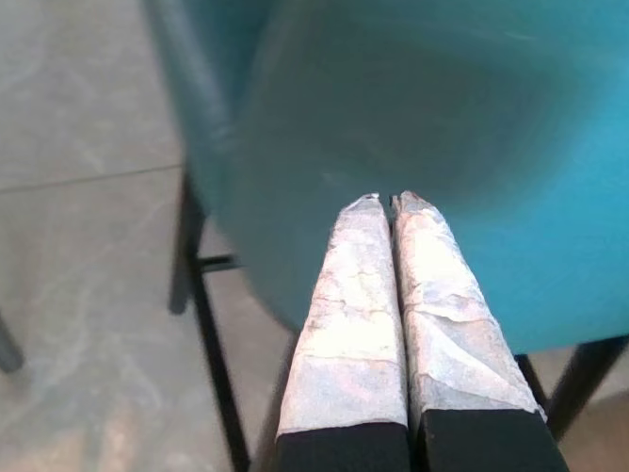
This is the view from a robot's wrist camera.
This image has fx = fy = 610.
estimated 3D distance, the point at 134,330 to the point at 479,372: 866 mm
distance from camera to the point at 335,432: 80 mm
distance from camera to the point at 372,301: 103 mm
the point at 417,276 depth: 107 mm
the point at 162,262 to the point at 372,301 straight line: 911 mm
